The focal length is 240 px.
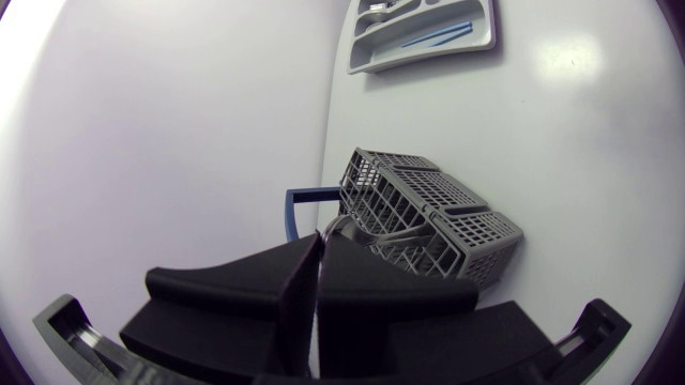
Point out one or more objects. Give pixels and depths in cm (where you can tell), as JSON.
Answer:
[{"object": "grey cutlery basket", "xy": [429, 214], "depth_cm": 20.3}, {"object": "organizer", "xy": [470, 43]}]

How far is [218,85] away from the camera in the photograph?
0.632 meters

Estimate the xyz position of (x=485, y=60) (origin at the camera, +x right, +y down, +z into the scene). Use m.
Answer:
(0.211, -0.157, 0.259)

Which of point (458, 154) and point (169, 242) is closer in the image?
point (458, 154)

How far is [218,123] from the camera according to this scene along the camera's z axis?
2.117ft

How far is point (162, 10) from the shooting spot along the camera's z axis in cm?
50.8

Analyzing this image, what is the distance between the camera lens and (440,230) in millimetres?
190

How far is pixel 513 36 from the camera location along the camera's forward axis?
0.210 metres

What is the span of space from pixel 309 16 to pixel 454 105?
657 mm

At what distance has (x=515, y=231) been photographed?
7.84 inches

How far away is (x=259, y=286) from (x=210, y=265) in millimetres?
768

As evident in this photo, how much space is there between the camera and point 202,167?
63.7 centimetres

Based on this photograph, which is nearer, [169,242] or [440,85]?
[440,85]

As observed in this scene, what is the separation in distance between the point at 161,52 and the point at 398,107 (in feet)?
2.316

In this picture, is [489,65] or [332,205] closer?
[489,65]

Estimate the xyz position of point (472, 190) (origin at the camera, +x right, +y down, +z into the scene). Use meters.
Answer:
(0.183, 0.021, 0.280)

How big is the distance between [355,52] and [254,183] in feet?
1.522

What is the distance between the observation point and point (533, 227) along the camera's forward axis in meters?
0.194
